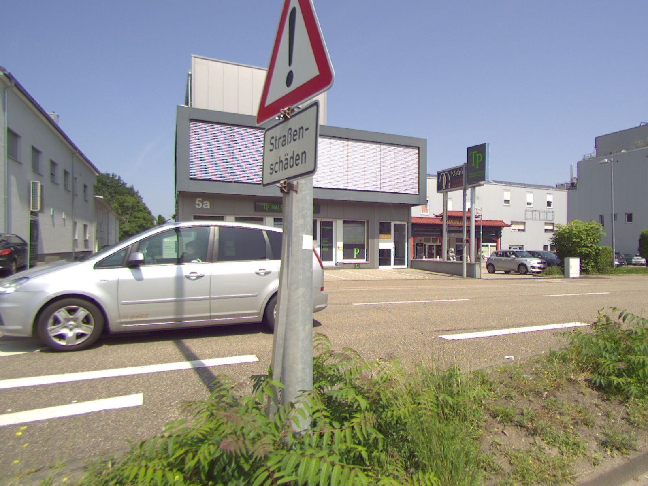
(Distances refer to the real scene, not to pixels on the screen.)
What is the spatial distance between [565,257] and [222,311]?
830 inches

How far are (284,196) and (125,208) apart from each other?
6706 centimetres

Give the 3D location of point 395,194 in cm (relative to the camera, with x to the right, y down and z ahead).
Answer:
(409, -265, 2250)

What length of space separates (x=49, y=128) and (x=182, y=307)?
84.2 feet

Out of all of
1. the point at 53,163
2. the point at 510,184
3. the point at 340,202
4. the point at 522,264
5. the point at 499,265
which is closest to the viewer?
the point at 340,202

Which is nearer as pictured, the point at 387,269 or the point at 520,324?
the point at 520,324

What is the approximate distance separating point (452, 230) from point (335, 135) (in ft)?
129

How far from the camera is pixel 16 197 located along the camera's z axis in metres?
19.6

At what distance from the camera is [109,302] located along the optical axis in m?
5.02

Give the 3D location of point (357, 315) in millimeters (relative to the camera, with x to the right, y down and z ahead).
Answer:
(615, 1264, 7209)

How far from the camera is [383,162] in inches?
880

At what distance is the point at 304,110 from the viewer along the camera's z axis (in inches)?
68.5

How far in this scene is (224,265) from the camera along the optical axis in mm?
5613

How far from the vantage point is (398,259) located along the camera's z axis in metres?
25.3

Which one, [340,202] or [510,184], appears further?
[510,184]

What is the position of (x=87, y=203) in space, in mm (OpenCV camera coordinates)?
(-21065, -3415, 37356)

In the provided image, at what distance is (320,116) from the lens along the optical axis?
5.81ft

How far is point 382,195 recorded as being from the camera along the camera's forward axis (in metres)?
22.2

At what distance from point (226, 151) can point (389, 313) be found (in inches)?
564

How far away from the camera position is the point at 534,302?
30.4 feet

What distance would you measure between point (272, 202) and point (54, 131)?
15.7 m

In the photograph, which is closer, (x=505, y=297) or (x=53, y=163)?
(x=505, y=297)

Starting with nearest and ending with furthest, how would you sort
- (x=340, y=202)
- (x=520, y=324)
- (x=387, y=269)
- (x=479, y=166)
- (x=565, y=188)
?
1. (x=340, y=202)
2. (x=520, y=324)
3. (x=479, y=166)
4. (x=387, y=269)
5. (x=565, y=188)
